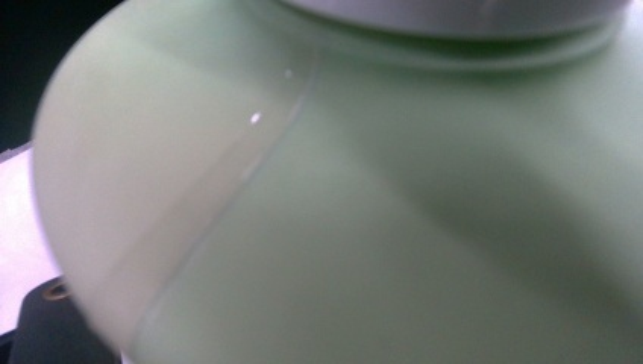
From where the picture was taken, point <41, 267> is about 0.254 m away.
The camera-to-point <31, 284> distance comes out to 0.247 m.
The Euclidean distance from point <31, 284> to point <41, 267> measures 0.013 m.
